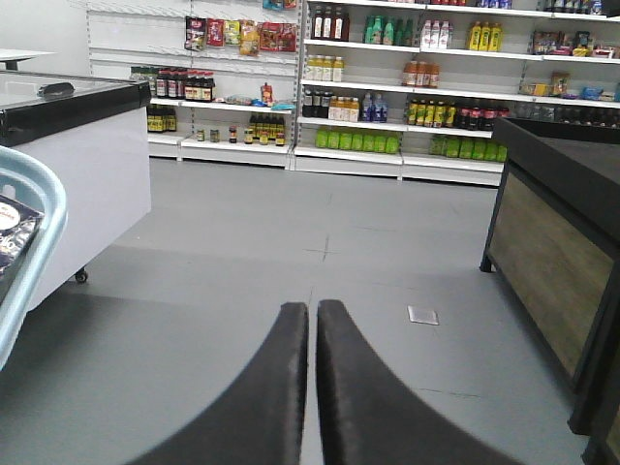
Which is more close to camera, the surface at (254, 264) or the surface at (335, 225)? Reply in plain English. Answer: The surface at (254, 264) is closer.
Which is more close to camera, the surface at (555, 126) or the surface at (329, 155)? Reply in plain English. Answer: The surface at (555, 126) is closer.
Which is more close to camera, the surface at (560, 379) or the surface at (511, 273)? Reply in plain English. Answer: The surface at (560, 379) is closer.
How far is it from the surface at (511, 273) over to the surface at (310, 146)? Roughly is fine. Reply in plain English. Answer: The distance is about 240 cm.
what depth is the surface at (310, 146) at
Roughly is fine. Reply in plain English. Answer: I'd estimate 411 cm.
